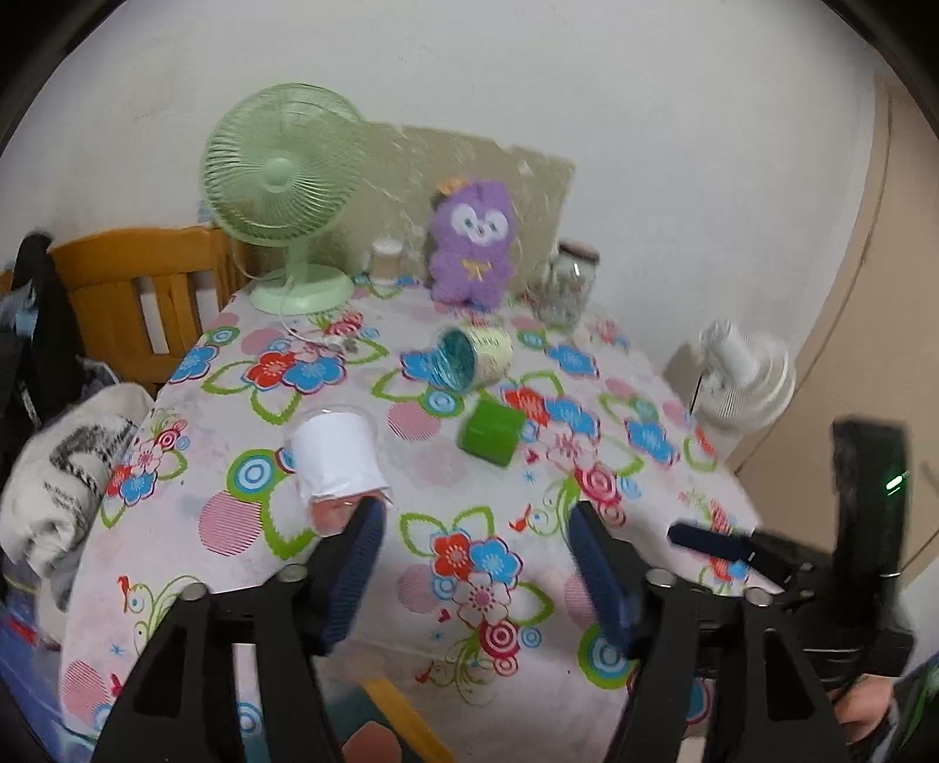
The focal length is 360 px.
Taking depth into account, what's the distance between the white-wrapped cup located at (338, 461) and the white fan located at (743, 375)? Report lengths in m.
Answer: Roughly 0.863m
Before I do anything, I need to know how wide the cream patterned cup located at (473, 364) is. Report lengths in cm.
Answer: Roughly 9.0cm
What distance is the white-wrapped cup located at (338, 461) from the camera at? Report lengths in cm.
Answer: Roughly 22.2cm
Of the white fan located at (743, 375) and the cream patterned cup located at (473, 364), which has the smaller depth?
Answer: The cream patterned cup
